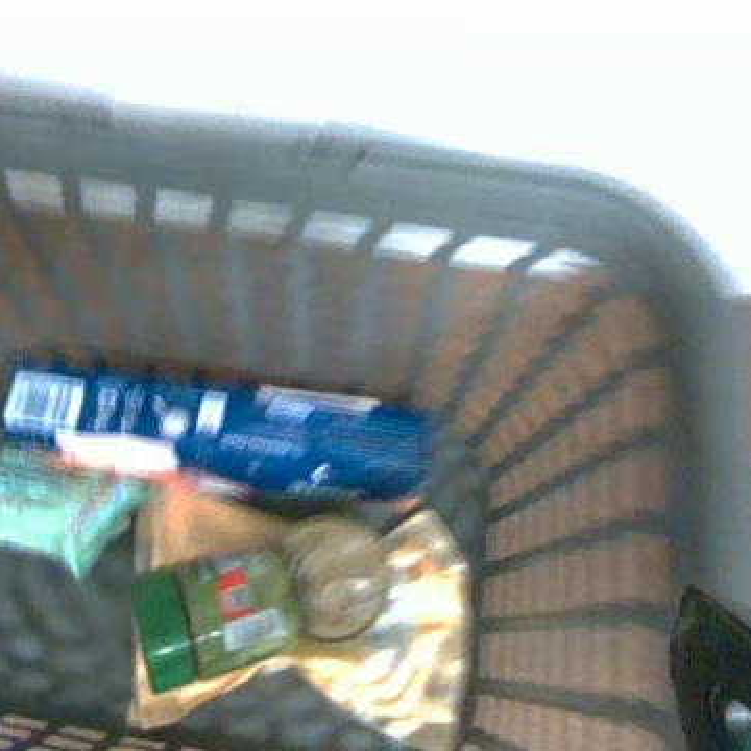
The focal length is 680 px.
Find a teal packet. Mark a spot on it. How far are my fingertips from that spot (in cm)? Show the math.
Where the fingertips would meet: at (324, 621), depth ≈ 9.5 cm
Teal packet: at (42, 507), depth ≈ 42.7 cm
Ahead = object depth − fingertip depth = 42.7 − 9.5 = 33.2 cm
Right of the fingertips ≈ -17.9 cm
Down from the fingertips ≈ 5.1 cm
Distance = √(ahead² + right² + down²) = √(33.2² + (-17.9)² + 5.1²) = 38.1 cm
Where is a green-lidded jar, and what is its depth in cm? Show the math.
Pixel: (213, 603)
Edges: (141, 635), (295, 598)
Apparent size = √((295 − 141)² + (635 − 598)²) = 158 px
True size ≈ 9.1 cm
Distance from the camera = focal length × true size / apparent size = 680 × 9.1 / 158 = 39.2 cm
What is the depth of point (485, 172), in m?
0.284
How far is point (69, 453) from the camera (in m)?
0.436
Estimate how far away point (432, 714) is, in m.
0.416
